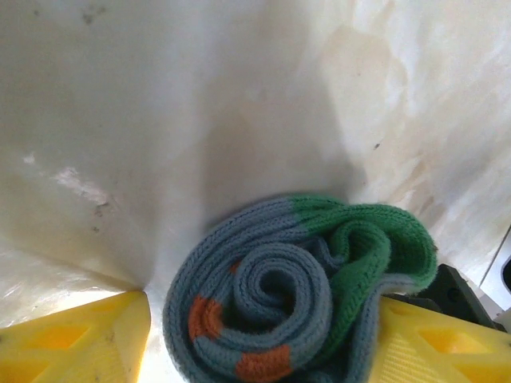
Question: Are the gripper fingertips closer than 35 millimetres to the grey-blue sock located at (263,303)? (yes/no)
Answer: Yes

